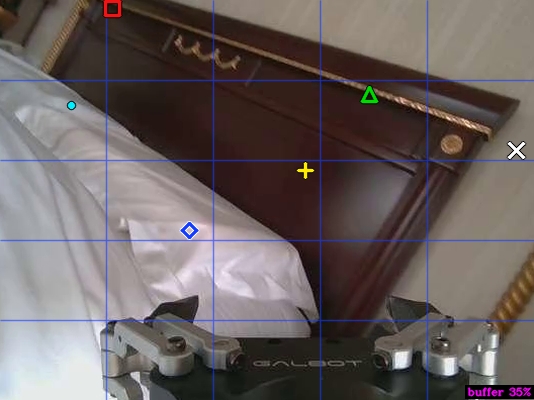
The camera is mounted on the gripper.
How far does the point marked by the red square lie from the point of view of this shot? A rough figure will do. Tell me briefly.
Roughly 71 inches.
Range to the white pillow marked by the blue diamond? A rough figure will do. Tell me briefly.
Roughly 25 inches from the viewpoint.
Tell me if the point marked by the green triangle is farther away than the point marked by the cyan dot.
Nope
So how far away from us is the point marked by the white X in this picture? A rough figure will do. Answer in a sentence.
Its depth is about 33 inches.
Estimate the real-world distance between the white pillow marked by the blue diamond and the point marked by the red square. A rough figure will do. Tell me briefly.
~63 inches
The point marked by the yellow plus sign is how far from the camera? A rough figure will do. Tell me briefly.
About 42 inches.
